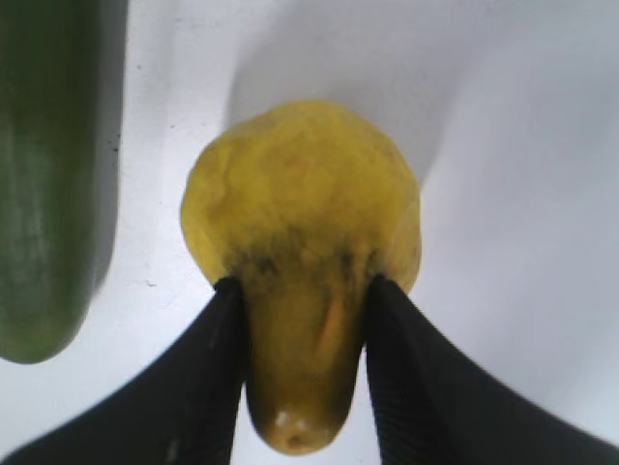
**The lumpy yellow pear near column 305, row 292 is how far from the camera?
1) 0.16m
2) 0.10m**
2

**Estimate how far from the lens the spot at pixel column 217, row 150 is.
1) 0.25m
2) 0.06m
3) 0.12m**
3

**Give me the depth of the spot at pixel column 516, row 329.
1) 0.57m
2) 0.33m
3) 0.19m**
3

**How far is the spot at pixel column 519, row 435 from me, looking through this camera?
1) 0.09m
2) 0.06m**
2

